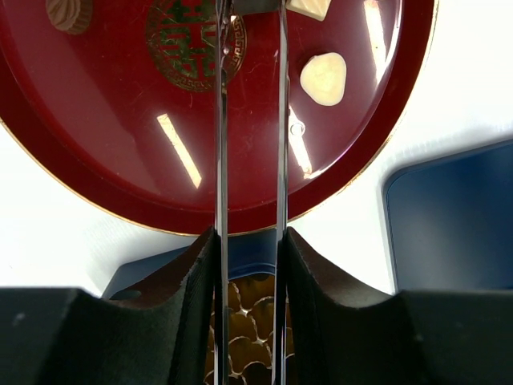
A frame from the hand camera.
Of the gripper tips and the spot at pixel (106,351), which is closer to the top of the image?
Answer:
The gripper tips.
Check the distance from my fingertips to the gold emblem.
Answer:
15.3 centimetres.
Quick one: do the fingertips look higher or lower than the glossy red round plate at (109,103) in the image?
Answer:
Lower.
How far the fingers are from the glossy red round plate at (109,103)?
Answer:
16.6 centimetres.
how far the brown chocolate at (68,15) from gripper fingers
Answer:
18.3 centimetres.
